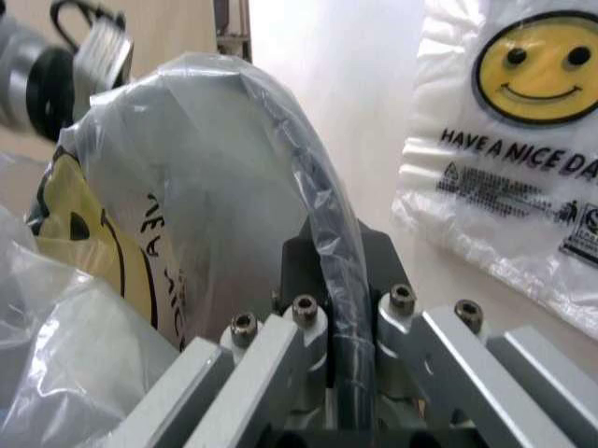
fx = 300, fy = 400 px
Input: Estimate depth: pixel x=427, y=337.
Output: about 7.9 cm
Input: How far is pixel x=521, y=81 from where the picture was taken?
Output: about 34.9 cm
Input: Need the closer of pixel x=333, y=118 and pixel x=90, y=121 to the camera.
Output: pixel x=90, y=121
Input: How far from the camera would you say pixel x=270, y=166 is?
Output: about 14.2 cm
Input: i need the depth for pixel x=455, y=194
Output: about 43.0 cm
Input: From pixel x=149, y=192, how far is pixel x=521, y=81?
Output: about 40.4 cm
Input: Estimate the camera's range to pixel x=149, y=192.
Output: about 16.6 cm
